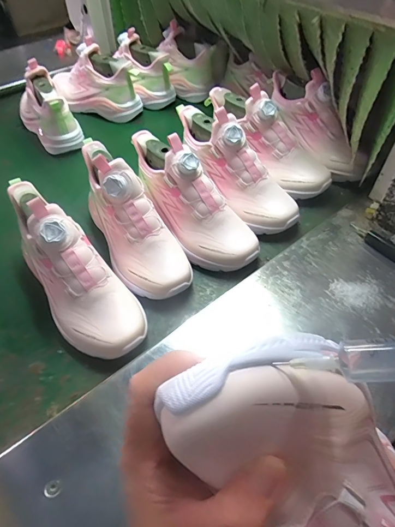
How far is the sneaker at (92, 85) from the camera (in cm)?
73.3
